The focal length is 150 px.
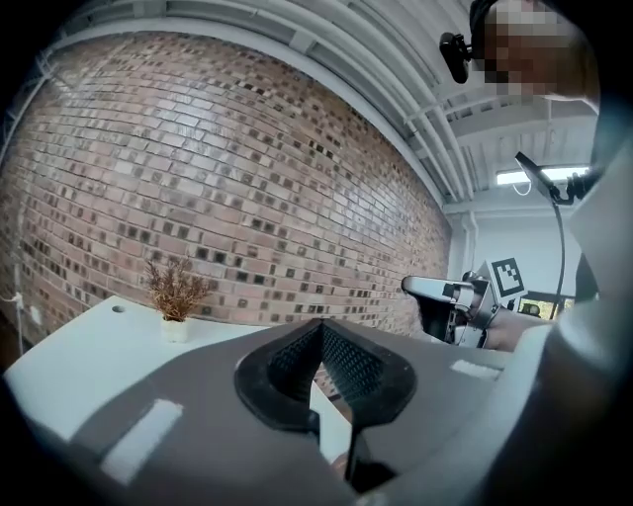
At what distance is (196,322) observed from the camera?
478 millimetres

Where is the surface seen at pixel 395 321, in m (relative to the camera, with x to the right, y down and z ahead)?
(0.758, 0.717, 1.291)

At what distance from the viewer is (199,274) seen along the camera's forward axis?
516 millimetres

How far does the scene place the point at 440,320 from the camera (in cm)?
19.2

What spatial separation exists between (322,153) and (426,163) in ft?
6.056

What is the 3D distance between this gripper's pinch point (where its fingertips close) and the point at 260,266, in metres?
0.605

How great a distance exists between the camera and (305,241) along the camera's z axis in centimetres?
76.2

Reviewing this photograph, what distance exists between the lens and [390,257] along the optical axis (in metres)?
1.167

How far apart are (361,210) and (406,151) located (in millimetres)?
1121

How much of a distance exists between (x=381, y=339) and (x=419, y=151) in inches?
85.24

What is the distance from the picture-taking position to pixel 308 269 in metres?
0.779

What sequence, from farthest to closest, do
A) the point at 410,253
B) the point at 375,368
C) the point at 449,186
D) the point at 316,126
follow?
the point at 449,186 > the point at 410,253 > the point at 316,126 > the point at 375,368

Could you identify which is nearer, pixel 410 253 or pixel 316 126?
pixel 316 126

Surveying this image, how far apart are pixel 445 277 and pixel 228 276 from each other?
3.222 m

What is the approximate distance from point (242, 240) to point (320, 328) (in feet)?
2.010

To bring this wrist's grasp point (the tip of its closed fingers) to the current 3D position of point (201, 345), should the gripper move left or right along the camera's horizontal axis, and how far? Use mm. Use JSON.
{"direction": "left", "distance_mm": 399}

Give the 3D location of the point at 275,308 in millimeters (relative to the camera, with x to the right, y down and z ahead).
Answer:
(-211, 296, 693)

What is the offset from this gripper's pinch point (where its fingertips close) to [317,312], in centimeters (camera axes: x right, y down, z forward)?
(-0.9, 31.6, 71.3)

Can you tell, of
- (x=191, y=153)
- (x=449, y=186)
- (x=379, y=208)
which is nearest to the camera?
(x=191, y=153)

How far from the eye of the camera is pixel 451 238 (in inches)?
93.04

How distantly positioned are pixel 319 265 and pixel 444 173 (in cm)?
216.4

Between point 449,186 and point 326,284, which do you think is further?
point 449,186

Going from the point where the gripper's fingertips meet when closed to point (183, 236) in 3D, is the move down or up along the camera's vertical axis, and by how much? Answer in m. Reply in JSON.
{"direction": "up", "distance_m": 0.103}

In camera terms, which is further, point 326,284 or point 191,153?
point 326,284

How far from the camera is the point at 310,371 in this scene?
0.082 meters

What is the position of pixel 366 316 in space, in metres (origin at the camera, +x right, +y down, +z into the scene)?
(0.368, 0.517, 1.052)

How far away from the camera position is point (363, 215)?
3.210 ft
